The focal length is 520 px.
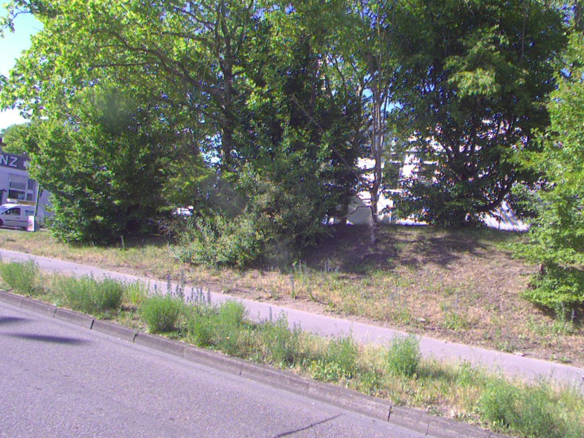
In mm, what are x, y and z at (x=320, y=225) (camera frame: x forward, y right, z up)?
(16335, 917, -216)

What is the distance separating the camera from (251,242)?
538 inches

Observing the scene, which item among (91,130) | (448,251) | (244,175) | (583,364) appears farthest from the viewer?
(91,130)

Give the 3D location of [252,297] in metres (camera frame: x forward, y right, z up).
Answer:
(11.86, -0.89, -1.74)

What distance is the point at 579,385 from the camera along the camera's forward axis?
5503 millimetres

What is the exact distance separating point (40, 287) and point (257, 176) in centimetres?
695

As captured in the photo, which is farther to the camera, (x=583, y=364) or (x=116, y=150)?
(x=116, y=150)

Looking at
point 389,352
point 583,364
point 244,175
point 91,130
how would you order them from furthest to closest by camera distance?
1. point 91,130
2. point 244,175
3. point 583,364
4. point 389,352

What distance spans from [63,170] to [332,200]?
9.51m

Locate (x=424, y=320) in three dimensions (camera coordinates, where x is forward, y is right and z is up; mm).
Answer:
(9772, 2584, -1892)

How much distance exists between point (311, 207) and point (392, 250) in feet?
8.24

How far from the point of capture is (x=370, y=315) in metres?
10.3

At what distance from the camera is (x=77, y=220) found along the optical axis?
18.5 meters

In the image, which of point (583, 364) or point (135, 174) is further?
point (135, 174)

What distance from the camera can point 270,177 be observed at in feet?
48.3

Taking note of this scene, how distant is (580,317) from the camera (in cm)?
930

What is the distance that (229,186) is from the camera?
14.7 metres

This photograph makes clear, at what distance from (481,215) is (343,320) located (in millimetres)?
6957

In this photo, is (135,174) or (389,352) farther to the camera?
(135,174)

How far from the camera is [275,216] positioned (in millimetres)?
14764

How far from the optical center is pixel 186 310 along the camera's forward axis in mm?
7899

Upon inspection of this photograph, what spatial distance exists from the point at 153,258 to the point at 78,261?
225cm

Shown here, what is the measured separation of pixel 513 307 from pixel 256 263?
6886 millimetres
